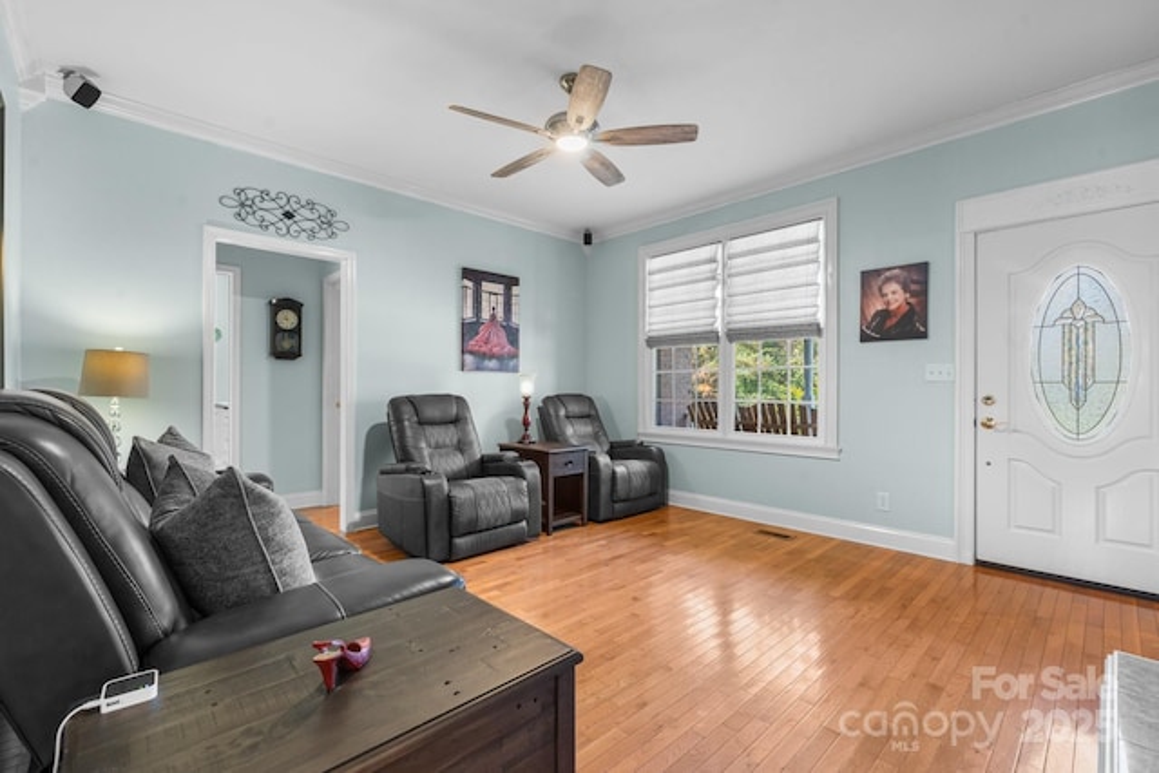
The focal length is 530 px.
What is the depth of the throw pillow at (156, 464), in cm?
187.4
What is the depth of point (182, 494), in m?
1.506
